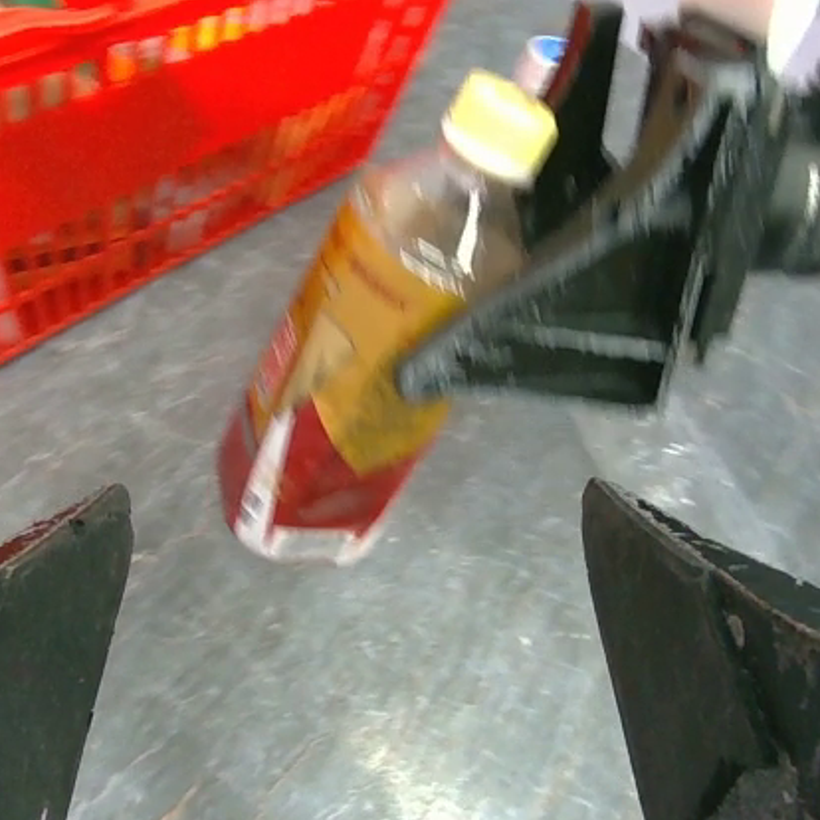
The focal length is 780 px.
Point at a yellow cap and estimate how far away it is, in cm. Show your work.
Position in the image: (496, 127)
Edge pixels: (453, 99), (546, 156)
Size in the image = √((546 − 453)² + (156 − 99)²) = 109 px
Actual size ≈ 3.1 cm
Distance from the camera = focal length × actual size ÷ size in the image = 780 × 3.1 ÷ 109 = 22.2 cm
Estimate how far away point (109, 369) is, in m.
0.476
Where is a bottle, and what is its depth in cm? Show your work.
Position in the image: (323, 444)
Edge pixels: (265, 555), (514, 83)
Size in the image = √((514 − 265)² + (555 − 83)²) = 534 px
Actual size ≈ 18.5 cm
Distance from the camera = focal length × actual size ÷ size in the image = 780 × 18.5 ÷ 534 = 27.0 cm
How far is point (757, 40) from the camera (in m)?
0.202
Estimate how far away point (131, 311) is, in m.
0.500
